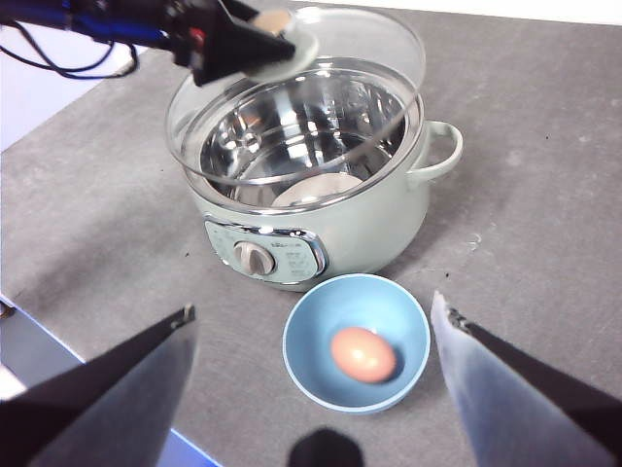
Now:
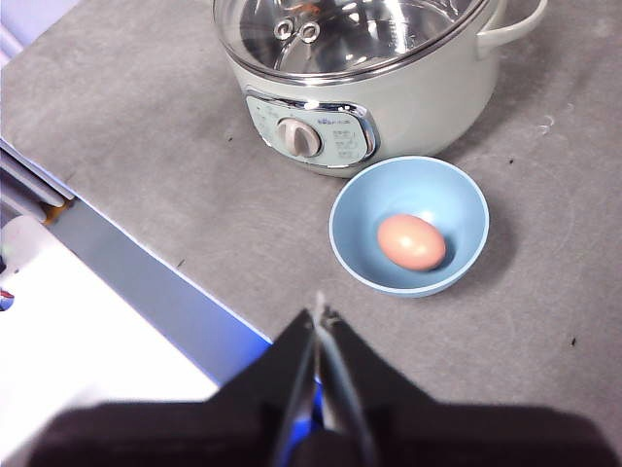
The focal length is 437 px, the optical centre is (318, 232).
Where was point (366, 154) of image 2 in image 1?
[317, 271]
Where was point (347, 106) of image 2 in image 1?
[298, 232]
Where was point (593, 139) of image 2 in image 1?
[515, 254]
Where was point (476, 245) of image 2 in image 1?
[421, 357]
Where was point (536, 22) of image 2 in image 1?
[456, 161]
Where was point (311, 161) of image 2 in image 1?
[265, 278]
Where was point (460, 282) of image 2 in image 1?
[410, 395]
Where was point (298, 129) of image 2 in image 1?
[253, 251]
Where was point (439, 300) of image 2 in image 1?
[392, 414]
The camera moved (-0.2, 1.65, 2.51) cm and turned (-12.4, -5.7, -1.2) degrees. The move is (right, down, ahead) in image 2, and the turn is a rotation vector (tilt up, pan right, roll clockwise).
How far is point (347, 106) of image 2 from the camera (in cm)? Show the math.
Same point in image 1: (298, 232)
Lens distortion: small
Without the rotation = (298, 232) rotated by (12.4, 5.7, 1.2) degrees = (343, 136)
Disparity in y = 136 - 106 = 30 px
Pixels from centre = 136 - 232 = -96 px
Depth = (focal length × move down - pixels from centre × move ahead) / disparity = (437 × 1.65 - (-96) × 2.51) / 30 = (721.05 - (-240.96)) / 30 = 962.01 / 30 = 32.1 cm
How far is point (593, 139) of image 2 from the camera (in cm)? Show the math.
Same point in image 1: (515, 254)
Lens distortion: small
Without the rotation = (515, 254) rotated by (12.4, 5.7, 1.2) degrees = (573, 162)
Disparity in y = 162 - 139 = 23 px
Pixels from centre = 162 - 232 = -70 px
Depth = (focal length × move down - pixels from centre × move ahead) / disparity = (437 × 1.65 - (-70) × 2.51) / 23 = (721.05 - (-175.7)) / 23 = 896.75 / 23 = 39.0 cm
